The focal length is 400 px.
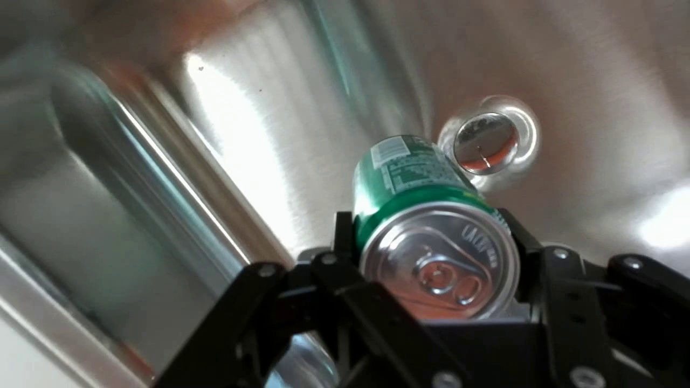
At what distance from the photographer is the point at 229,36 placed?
23.0 cm

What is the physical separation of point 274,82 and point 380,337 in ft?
0.628

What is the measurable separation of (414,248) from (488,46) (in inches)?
6.16

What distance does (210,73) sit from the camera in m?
0.236

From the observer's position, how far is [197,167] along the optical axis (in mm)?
247

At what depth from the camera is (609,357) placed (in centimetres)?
7.5

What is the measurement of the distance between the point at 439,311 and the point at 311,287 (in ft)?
0.163

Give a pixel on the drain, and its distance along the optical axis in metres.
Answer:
(487, 142), 0.256 metres

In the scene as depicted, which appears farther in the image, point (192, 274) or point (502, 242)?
point (192, 274)

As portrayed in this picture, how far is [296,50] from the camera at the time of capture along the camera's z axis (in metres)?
0.233

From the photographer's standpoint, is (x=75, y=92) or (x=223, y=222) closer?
(x=75, y=92)

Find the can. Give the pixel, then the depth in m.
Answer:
(415, 178), 0.145 m

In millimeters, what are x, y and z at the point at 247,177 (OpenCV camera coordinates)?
(-66, -12, 258)

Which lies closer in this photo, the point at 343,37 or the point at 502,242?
the point at 502,242

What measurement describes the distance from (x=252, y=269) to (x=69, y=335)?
0.122 m

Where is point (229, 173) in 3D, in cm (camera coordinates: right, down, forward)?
(-7.7, -1.4, 25.7)

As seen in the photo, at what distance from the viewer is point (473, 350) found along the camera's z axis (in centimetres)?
8.8

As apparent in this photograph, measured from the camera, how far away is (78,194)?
20.1cm

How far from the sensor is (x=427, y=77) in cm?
23.9
